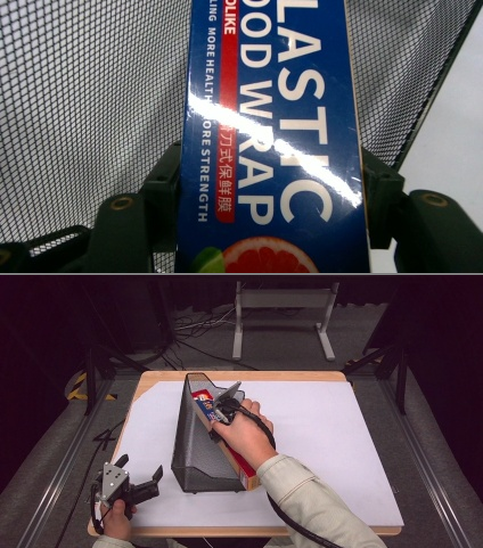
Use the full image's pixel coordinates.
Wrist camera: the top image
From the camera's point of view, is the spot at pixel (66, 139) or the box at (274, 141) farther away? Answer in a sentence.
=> That's the spot at pixel (66, 139).
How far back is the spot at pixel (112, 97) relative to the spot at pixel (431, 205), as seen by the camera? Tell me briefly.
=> By about 15.6 cm.
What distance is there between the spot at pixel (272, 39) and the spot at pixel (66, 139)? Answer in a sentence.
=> My estimate is 22.6 cm.
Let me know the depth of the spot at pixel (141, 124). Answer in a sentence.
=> I'd say 21.2 cm.
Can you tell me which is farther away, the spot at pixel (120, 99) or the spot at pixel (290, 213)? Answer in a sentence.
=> I'd go with the spot at pixel (120, 99).
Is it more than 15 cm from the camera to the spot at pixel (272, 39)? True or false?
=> False.
